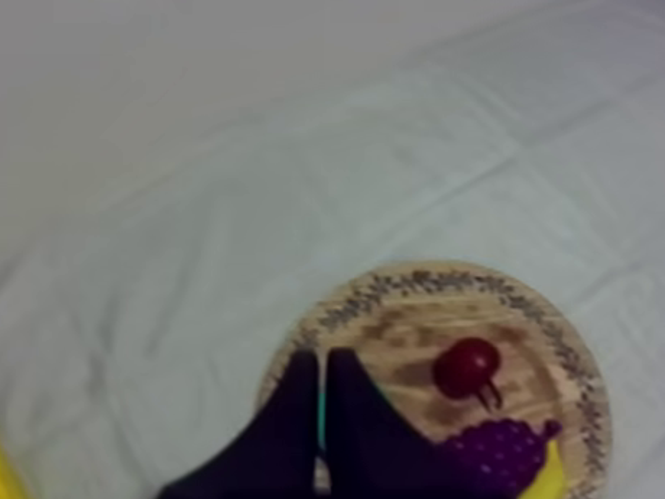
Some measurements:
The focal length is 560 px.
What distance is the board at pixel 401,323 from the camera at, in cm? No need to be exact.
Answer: The camera is 52 centimeters from the board at pixel 401,323.
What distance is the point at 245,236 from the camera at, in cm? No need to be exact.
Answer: The camera is 56 centimeters from the point at 245,236.
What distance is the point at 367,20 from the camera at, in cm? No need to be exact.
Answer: The camera is 62 centimeters from the point at 367,20.
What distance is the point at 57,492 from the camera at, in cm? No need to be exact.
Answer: The camera is 42 centimeters from the point at 57,492.
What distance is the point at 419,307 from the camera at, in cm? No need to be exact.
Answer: The camera is 52 centimeters from the point at 419,307.
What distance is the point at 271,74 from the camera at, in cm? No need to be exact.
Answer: The camera is 60 centimeters from the point at 271,74.
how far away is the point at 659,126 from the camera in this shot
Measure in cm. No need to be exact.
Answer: 69 centimeters.
